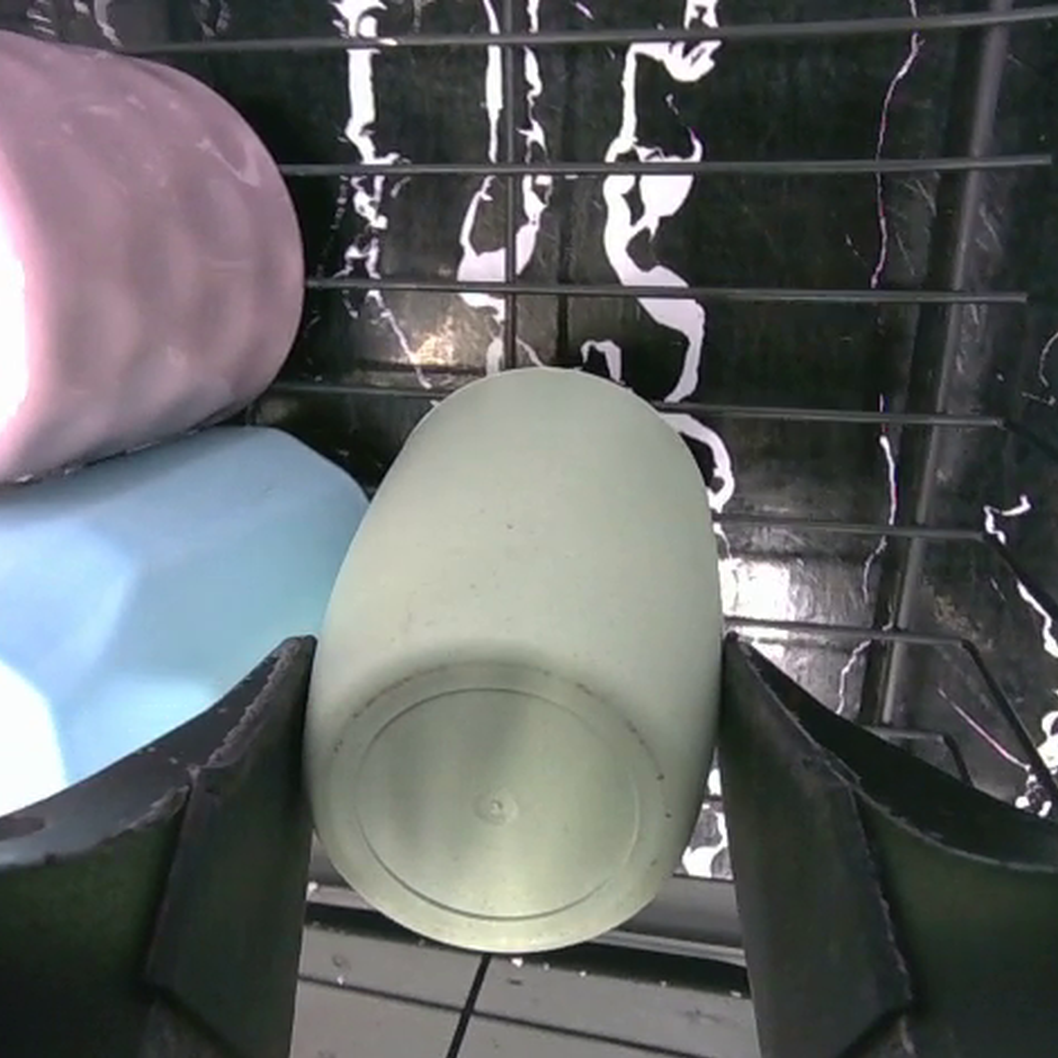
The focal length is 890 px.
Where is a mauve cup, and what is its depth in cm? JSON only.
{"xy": [57, 253], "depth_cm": 14.5}
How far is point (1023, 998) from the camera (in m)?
0.056
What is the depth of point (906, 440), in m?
0.220
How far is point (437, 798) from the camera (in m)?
0.117
